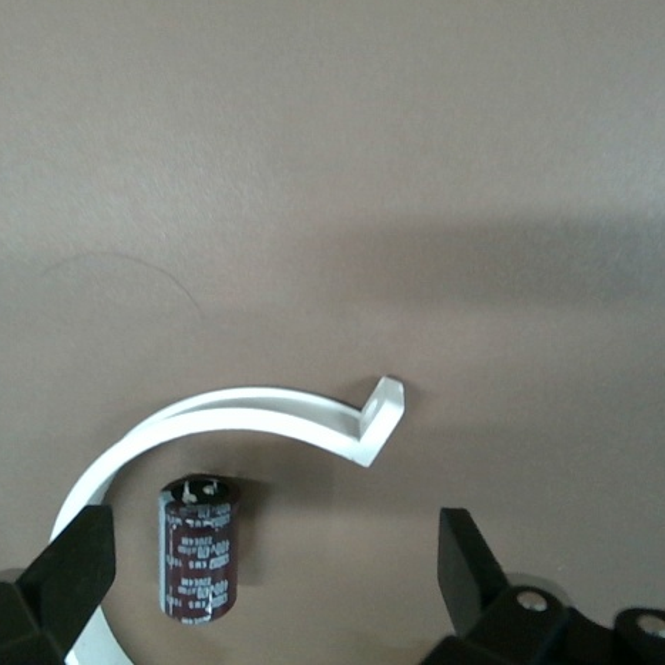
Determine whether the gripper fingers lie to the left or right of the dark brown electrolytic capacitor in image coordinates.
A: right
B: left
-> A
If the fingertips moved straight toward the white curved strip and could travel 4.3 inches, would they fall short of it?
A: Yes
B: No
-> B
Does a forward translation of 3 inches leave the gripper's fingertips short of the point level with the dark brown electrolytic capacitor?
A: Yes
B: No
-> B
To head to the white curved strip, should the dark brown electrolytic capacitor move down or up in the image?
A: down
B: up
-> B
